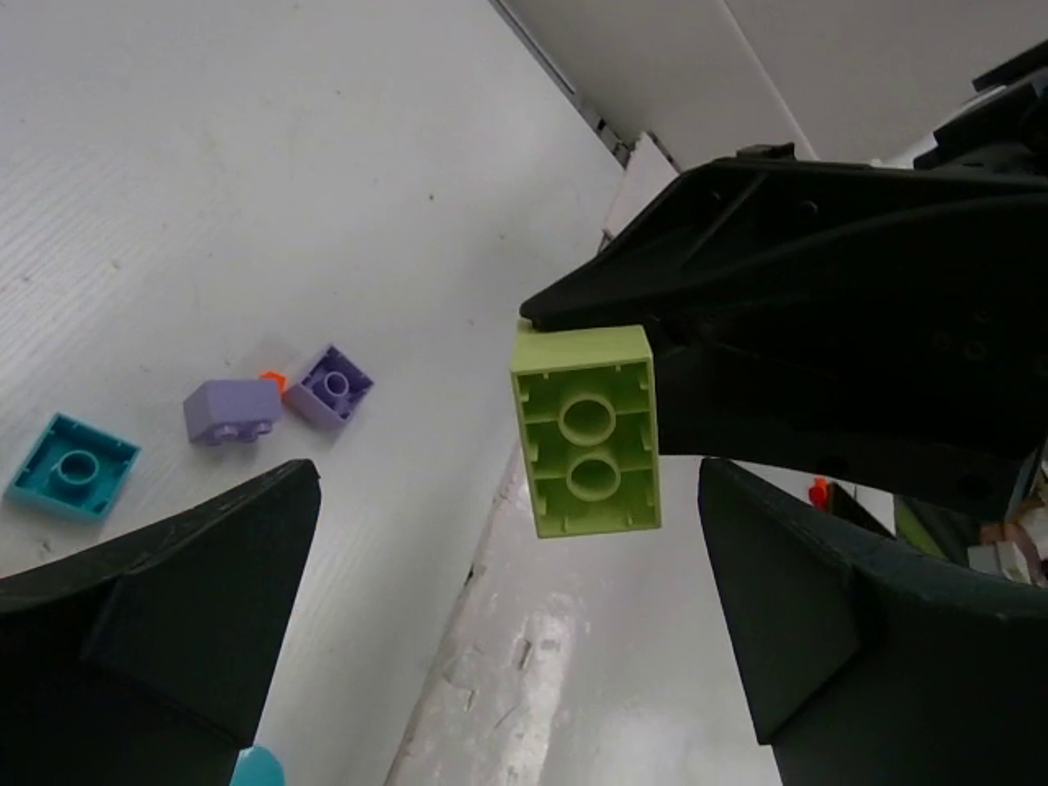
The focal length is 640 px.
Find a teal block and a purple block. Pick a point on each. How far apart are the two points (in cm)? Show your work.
Teal block: at (74, 470), depth ≈ 24.1 cm
Purple block: at (226, 410), depth ≈ 27.3 cm
Difference in the image plane ≈ 4.9 cm
Depth difference = 27.3 − 24.1 = 3.2 cm
Straight-line distance = √(difference in the image plane² + depth difference²) = √(4.9² + 3.2²) = 5.9 cm
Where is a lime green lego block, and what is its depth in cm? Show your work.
Position in the image: (583, 383)
Edges: (579, 330), (593, 533)
Size in the image = √((593 − 579)² + (533 − 330)²) = 203 px
Actual size ≈ 4.9 cm
Distance from the camera = focal length × actual size ÷ size in the image = 640 × 4.9 ÷ 203 = 15.4 cm
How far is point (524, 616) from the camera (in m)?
0.393
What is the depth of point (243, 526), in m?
0.114
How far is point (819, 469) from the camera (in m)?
0.173
